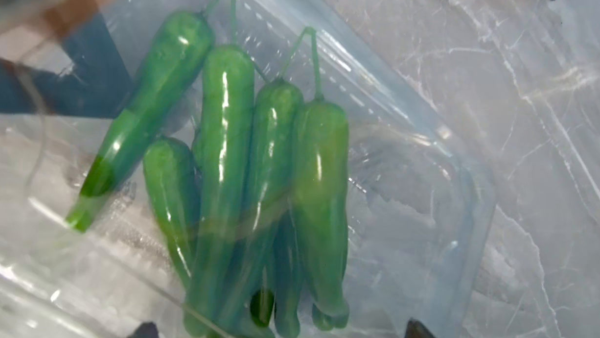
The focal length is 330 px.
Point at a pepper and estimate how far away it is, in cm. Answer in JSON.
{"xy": [183, 40], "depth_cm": 13.4}
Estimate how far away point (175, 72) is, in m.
0.136
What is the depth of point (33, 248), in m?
0.146
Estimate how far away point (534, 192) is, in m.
0.252
